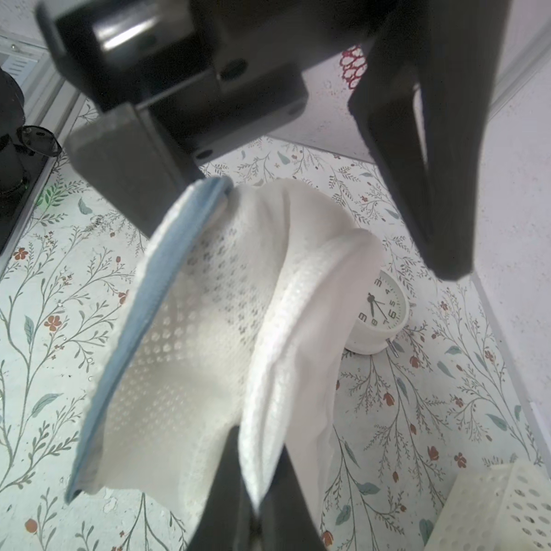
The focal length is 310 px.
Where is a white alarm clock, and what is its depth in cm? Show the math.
Pixel: (384, 312)
Edge pixels: (366, 354), (398, 281)
Span in the image = sqrt((398 - 366)^2 + (354 - 281)^2) = 80 px
Physical span ≈ 10.6 cm
Depth = focal length * physical span / span in the image = 310 * 10.6 / 80 = 41.1 cm
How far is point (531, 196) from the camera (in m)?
0.532
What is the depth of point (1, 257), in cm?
35.4
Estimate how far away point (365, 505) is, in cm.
33.4
